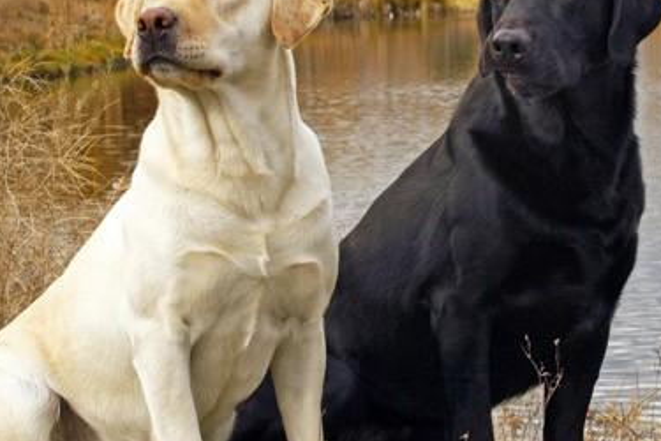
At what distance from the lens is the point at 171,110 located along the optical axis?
3876 millimetres

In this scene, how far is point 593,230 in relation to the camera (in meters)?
4.04

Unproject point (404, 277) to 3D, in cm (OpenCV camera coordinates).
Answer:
(21, 16, 435)

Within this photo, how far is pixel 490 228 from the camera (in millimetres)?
4064

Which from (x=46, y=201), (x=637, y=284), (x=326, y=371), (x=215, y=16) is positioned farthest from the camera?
(x=637, y=284)

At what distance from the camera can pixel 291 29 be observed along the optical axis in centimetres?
373

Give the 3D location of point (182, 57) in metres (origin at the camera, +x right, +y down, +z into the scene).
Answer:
(-0.34, -0.38, 3.64)

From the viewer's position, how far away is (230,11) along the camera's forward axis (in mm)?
3711

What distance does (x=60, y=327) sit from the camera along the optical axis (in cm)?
413

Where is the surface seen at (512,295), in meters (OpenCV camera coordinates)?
(0.48, 0.20, 4.09)

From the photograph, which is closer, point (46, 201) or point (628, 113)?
point (628, 113)

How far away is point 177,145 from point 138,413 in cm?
70

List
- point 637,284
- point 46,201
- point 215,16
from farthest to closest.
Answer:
point 637,284 > point 46,201 > point 215,16

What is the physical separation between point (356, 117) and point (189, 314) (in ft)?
59.3

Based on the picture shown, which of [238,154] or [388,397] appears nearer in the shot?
[238,154]

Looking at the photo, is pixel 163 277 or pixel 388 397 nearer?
pixel 163 277

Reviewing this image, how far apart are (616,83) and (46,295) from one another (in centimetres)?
164

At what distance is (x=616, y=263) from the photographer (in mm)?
4085

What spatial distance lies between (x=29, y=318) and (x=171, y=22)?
109 centimetres

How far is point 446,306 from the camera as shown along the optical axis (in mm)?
4150

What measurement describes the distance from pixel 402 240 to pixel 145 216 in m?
0.87

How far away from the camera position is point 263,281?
374 cm

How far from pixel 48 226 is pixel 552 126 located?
432 cm
